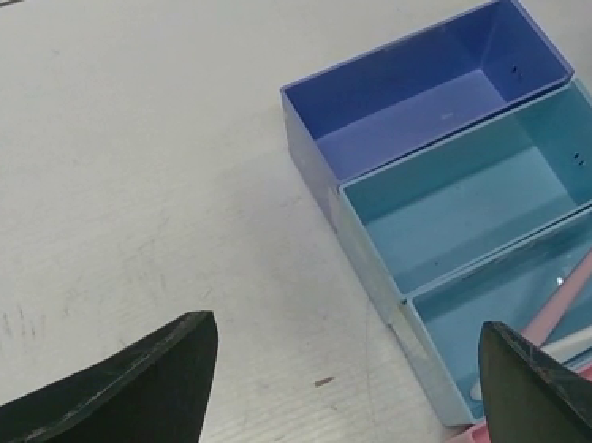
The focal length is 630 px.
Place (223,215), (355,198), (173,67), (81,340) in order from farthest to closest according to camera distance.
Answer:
1. (173,67)
2. (223,215)
3. (81,340)
4. (355,198)

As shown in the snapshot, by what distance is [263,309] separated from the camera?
1.304 feet

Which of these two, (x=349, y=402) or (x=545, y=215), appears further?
(x=545, y=215)

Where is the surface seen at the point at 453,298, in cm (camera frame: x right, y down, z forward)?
(10.0, 4.9, 38.8)

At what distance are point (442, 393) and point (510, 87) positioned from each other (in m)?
0.230

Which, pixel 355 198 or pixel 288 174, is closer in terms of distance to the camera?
pixel 355 198

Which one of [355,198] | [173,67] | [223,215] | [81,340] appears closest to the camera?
[355,198]

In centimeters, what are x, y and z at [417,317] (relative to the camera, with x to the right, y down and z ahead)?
(6.2, 4.9, 31.4)

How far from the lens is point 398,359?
381 mm

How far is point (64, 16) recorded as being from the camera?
49.4cm

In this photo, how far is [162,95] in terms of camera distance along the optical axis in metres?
0.463

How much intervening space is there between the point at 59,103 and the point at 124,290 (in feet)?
0.493

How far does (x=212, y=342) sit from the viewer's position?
0.155 m

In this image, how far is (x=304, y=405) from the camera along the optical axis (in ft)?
1.222

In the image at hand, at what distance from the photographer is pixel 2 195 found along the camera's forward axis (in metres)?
0.435

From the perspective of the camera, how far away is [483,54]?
1.457 feet

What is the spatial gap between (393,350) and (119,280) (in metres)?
0.179

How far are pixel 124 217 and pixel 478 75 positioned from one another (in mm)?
272

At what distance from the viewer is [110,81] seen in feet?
1.540

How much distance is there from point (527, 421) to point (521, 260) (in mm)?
303

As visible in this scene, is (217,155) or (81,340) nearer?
(81,340)

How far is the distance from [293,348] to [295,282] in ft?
0.143

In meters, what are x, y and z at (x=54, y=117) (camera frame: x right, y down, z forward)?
(-0.167, -0.071, 0.458)
